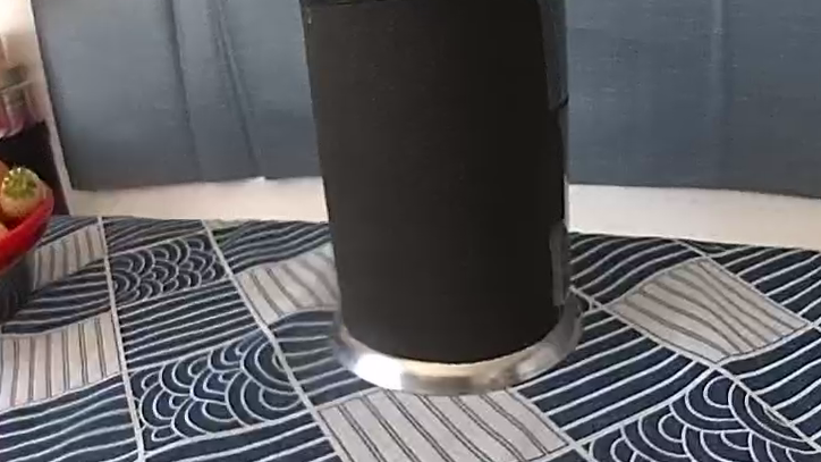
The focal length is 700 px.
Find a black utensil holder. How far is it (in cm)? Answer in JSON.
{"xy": [446, 168], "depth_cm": 24.9}
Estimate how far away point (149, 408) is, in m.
0.289
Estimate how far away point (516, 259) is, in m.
0.273
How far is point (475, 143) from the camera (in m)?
0.245
